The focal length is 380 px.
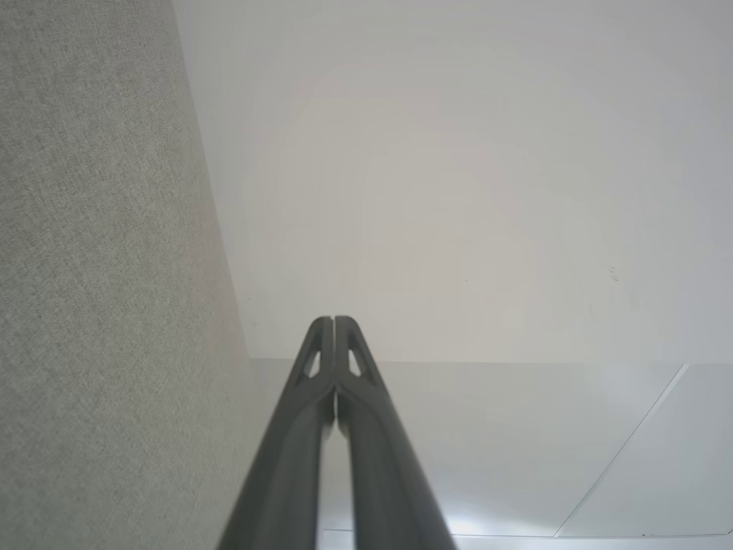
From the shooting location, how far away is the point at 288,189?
0.572 metres

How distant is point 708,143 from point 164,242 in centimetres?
65.9

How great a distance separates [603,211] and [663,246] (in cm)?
12.4

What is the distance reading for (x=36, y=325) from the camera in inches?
5.58

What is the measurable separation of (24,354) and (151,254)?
0.104 m

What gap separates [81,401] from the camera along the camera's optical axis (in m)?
0.169

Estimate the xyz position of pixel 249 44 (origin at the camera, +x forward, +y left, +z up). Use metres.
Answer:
(0.456, 0.151, 0.300)

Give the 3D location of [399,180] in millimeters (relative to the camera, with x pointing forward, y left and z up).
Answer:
(554, -50, 143)

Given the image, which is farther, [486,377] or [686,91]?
[486,377]

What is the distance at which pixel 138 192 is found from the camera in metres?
0.213

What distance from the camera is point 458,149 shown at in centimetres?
51.8

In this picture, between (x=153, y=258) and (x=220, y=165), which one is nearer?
(x=153, y=258)

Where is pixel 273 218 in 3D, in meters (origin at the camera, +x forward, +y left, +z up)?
(0.605, 0.153, 0.096)

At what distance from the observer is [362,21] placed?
438 mm

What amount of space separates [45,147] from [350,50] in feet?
1.339

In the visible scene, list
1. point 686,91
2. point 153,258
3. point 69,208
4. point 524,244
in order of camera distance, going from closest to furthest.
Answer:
point 69,208, point 153,258, point 686,91, point 524,244

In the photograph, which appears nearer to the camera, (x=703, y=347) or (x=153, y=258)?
(x=153, y=258)

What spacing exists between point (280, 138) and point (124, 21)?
333 millimetres

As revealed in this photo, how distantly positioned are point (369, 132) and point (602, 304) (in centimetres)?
49.7

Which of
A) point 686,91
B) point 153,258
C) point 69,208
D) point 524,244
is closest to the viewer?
point 69,208

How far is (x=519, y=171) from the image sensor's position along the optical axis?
532mm

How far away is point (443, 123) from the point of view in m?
0.499

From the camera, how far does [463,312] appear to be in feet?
2.285
